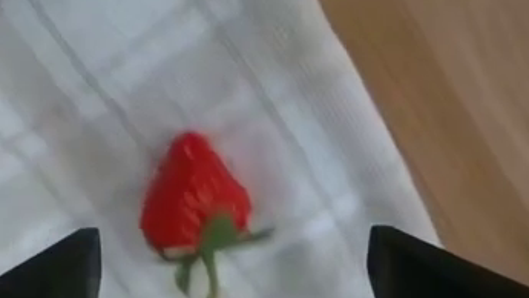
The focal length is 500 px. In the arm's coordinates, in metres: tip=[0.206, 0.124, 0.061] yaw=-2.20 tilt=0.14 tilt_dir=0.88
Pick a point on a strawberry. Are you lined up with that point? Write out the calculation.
Strawberry: pixel (190, 205)
Where the gripper would land: (247, 182)
Error right in the picture: about -0.015 m
Error up in the picture: about -0.003 m
Picture right, in the arm's axes = (cos(yaw), sin(yaw)) = (cos(-2.20), sin(-2.20)) = (-0.589, -0.808)
Picture up, in the arm's axes = (-sin(yaw), cos(yaw)) = (0.808, -0.589)
Move = error right * picture right + error up * picture up = -0.015 * (-0.589, -0.808) + (-0.003) * (0.808, -0.589) = (0.006, 0.014) m
New position = tip + move = (0.206, 0.124) + (0.006, 0.014) = (0.212, 0.138) m
Distance to move = sqrt(0.006^2 + 0.014^2) = 0.015 m
Lined up (within 0.02 m)? 0.015 < 0.02, so yes
